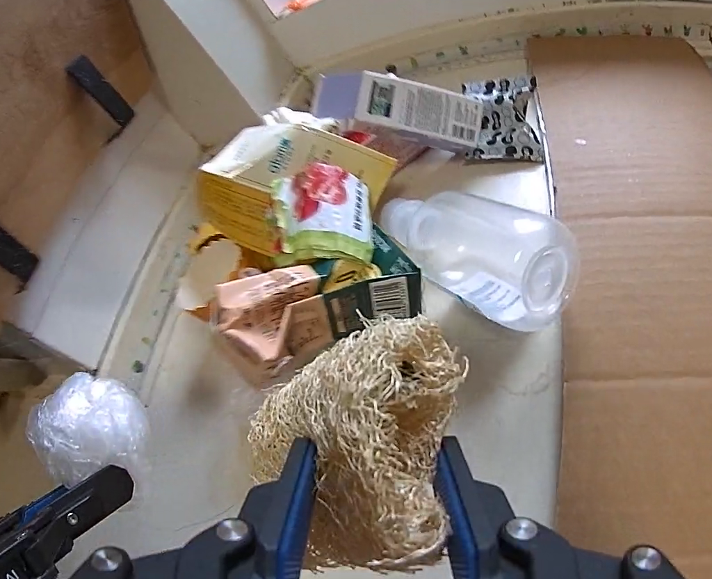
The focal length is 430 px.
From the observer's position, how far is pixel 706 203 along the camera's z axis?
0.181m

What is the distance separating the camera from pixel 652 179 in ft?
0.672

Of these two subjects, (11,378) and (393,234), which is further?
(11,378)

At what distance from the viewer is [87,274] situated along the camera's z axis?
1.007 ft

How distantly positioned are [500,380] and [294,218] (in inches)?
5.51

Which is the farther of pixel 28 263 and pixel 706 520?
pixel 28 263

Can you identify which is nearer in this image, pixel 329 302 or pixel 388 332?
pixel 388 332

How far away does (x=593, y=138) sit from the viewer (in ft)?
0.789

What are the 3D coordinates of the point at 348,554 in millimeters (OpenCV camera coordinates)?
(-3, 73, 102)

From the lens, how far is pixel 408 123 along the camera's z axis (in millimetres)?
262

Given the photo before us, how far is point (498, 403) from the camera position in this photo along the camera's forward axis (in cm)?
19.1

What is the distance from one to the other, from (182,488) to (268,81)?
378 mm

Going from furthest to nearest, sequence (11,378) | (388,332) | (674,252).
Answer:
(11,378)
(674,252)
(388,332)

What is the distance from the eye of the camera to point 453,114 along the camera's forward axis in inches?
10.46

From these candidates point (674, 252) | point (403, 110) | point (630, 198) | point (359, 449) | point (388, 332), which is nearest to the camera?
point (359, 449)

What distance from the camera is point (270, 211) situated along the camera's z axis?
0.250m

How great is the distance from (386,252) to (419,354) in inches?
4.67

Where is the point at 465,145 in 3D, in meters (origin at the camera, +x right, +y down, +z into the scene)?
(0.072, -0.099, 0.271)

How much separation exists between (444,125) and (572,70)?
0.142 m

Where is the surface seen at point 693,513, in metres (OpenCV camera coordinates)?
(0.138, 0.087, 0.114)

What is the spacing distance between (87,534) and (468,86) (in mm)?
485

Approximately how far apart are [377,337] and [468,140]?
197mm

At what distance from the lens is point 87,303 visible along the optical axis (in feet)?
1.003
